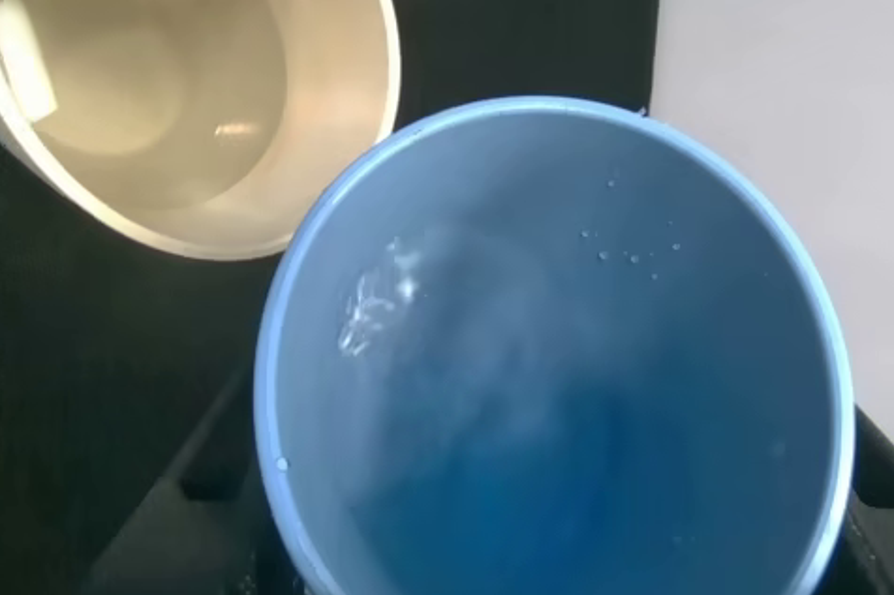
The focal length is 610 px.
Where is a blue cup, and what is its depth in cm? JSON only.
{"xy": [553, 380], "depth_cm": 12.1}
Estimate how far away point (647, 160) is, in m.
0.086
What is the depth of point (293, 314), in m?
0.075
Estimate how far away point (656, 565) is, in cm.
9.7
